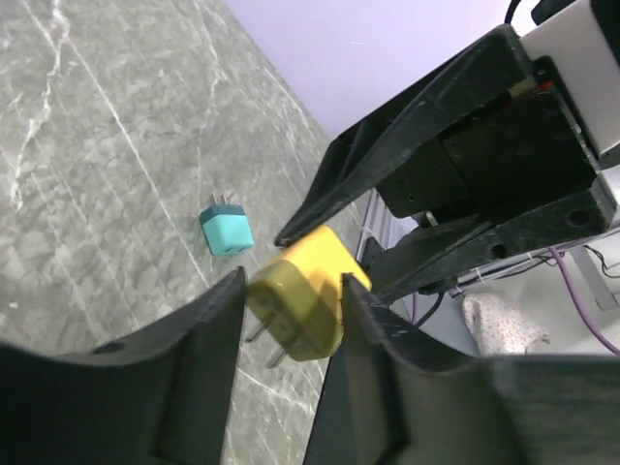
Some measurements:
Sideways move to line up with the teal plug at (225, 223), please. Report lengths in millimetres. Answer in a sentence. The arm's lateral step to align the jaws with the teal plug at (225, 223) is 75mm left.
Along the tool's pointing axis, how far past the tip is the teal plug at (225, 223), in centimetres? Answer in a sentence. Looking down the gripper's axis, the fingertips are behind the teal plug at (225, 223) by 15.4cm.
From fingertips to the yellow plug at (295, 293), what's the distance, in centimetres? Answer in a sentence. The separation between the fingertips and the yellow plug at (295, 293) measures 0.8cm.
